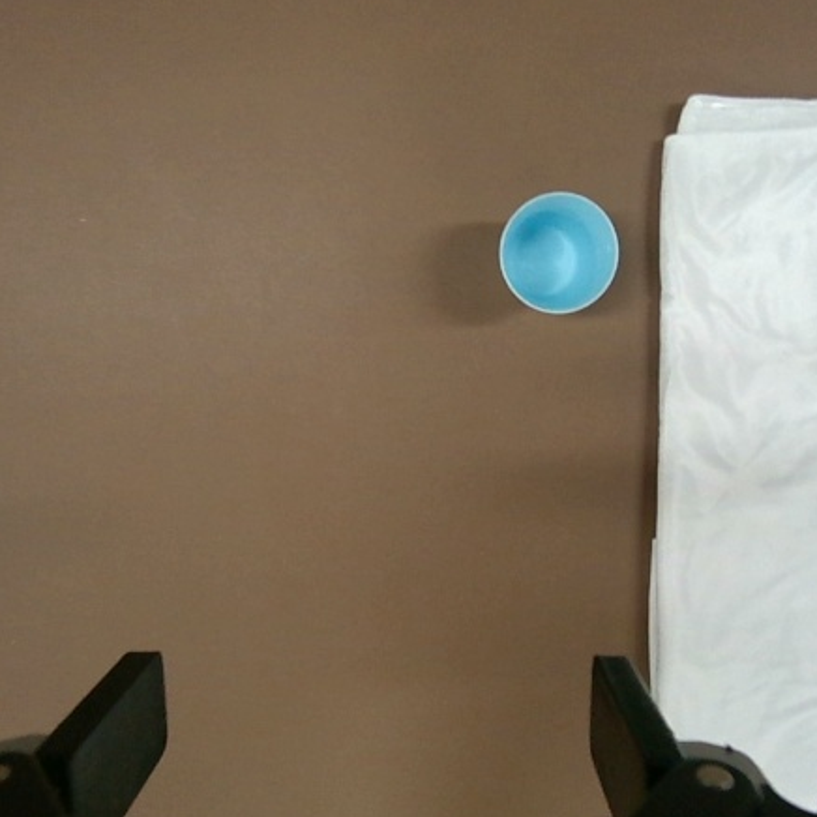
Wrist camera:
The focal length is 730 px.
Can you estimate how wide the blue cup at x=561, y=250 actually is?
8.9 centimeters
